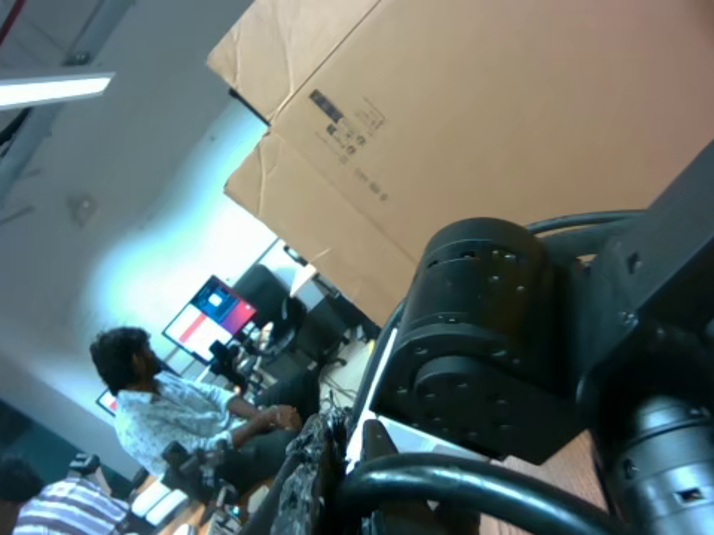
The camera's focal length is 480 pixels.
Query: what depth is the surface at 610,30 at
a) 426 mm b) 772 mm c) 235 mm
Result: b)
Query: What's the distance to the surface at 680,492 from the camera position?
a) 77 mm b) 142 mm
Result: b)
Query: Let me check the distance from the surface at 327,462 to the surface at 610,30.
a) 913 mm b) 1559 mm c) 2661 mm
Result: a)
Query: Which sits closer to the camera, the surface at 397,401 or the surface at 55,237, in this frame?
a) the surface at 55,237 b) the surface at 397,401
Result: b)
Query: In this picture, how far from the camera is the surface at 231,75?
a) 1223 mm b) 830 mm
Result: b)
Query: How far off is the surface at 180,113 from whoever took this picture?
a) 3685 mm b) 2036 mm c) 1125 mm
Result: a)
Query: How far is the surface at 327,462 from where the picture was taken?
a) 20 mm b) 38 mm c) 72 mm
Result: c)
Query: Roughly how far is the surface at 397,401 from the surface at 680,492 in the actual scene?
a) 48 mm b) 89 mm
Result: b)
